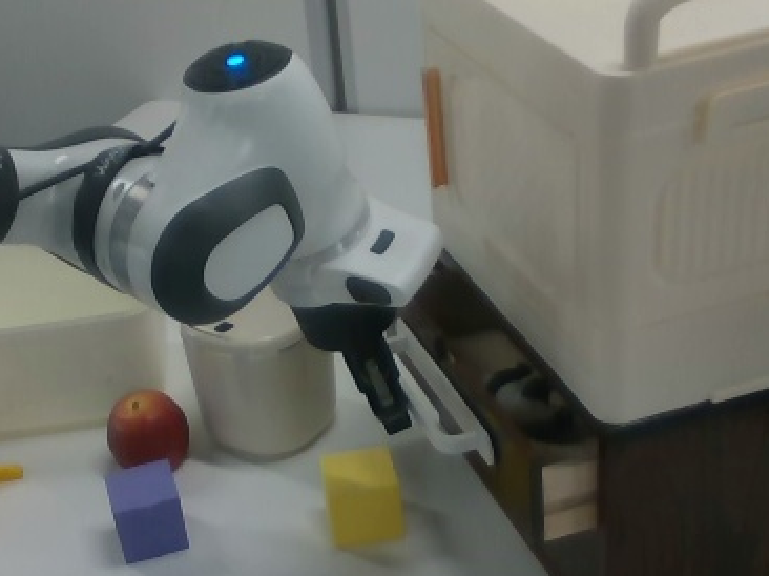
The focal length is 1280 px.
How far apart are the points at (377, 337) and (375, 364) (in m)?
0.024
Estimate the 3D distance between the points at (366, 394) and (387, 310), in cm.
8.9
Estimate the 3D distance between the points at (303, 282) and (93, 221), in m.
0.150
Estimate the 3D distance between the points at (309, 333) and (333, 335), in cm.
2.0
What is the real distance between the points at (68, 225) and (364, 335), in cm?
22.5
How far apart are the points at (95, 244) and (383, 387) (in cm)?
24.6
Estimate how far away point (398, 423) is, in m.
1.012
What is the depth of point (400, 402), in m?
0.931
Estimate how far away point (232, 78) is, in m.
0.768
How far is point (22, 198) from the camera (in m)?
0.807
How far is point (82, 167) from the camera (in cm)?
82.2
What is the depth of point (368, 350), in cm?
92.1
